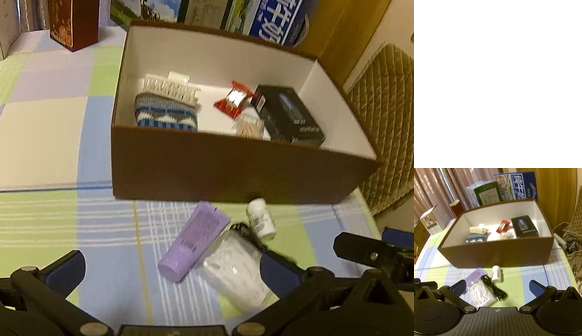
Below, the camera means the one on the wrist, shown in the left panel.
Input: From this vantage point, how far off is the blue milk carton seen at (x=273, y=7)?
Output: 0.484m
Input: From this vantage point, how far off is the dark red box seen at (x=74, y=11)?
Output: 0.389m
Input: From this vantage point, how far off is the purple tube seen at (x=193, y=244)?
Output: 0.269m
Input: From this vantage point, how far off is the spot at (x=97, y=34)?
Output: 0.481m
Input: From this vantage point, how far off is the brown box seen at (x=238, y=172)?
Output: 0.286m
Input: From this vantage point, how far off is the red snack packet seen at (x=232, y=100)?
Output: 0.434m
